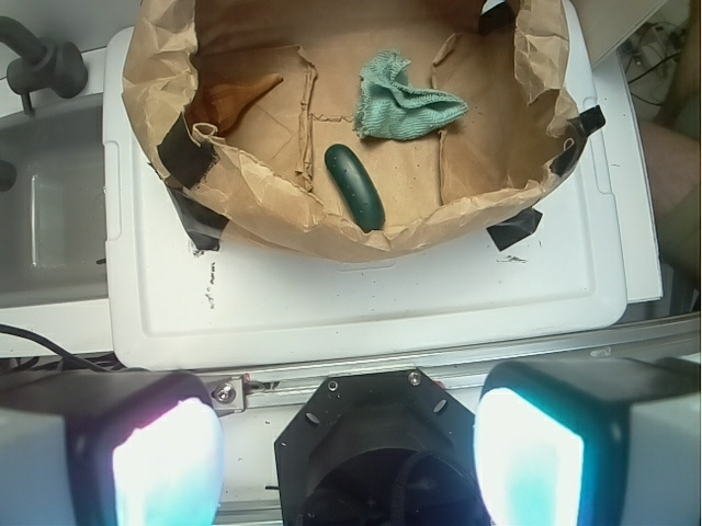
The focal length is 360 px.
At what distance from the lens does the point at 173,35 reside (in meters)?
0.188

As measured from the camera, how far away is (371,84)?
0.851 ft

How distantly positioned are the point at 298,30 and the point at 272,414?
1.023 feet

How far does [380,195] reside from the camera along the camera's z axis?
0.940 ft

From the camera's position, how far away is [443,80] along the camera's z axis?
286mm

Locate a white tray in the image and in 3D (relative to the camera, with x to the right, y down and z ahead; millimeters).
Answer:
(362, 297), at (22, 23, 281)

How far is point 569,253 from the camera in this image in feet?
0.915

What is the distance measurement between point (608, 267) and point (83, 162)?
1.586ft

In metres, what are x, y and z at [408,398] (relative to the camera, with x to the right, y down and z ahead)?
(0.053, 0.092, 0.253)

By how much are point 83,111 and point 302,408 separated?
327 mm

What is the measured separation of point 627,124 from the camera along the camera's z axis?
285 mm

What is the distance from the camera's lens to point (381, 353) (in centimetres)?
27.8

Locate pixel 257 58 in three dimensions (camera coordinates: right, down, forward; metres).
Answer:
(-0.063, -0.173, 0.291)

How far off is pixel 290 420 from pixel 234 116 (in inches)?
9.49

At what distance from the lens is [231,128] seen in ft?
0.951

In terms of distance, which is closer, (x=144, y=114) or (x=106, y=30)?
(x=144, y=114)

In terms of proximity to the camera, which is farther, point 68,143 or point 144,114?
point 68,143

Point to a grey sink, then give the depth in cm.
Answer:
(44, 209), 34.6 cm

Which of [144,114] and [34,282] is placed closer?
[144,114]
